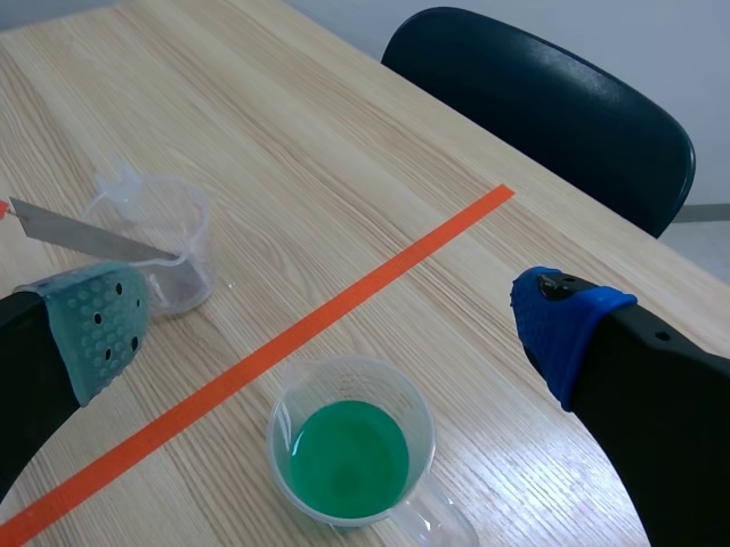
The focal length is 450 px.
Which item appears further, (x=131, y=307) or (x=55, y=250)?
(x=55, y=250)

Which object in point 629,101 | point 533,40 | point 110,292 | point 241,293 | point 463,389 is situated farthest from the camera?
point 533,40

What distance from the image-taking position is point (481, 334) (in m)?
0.39

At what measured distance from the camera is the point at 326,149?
519 mm

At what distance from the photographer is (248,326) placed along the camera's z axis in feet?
1.24

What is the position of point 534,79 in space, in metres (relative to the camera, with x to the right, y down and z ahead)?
(0.200, -0.237, 0.544)

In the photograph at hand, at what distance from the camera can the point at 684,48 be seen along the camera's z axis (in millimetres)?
984

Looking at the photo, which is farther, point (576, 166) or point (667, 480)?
point (576, 166)

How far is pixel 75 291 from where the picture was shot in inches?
3.38

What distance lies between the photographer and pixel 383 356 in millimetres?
370

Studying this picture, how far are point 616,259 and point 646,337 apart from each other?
42.0 centimetres

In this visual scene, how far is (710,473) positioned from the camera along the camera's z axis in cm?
6.3

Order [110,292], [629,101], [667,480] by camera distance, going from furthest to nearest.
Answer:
[629,101]
[110,292]
[667,480]

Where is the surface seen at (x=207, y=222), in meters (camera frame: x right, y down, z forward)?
(-0.122, -0.036, 0.331)

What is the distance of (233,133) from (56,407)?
49.0cm

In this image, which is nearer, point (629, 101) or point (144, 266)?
point (144, 266)

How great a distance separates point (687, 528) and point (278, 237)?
0.40 m

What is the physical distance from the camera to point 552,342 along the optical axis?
0.10m

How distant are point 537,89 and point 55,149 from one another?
567 millimetres

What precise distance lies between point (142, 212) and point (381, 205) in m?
0.23

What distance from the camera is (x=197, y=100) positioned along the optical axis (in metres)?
0.56

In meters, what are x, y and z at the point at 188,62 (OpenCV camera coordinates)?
(-0.254, -0.291, 0.613)

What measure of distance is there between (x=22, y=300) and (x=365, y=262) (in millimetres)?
351
